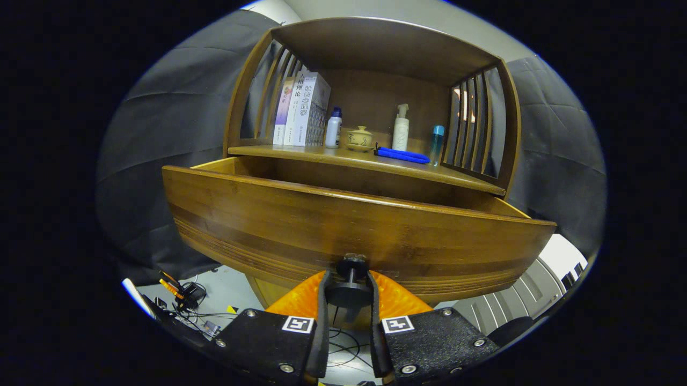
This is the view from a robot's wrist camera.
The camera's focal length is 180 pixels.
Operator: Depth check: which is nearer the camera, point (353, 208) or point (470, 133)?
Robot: point (353, 208)
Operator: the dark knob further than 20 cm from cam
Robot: no
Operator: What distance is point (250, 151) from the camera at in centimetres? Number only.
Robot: 26.8
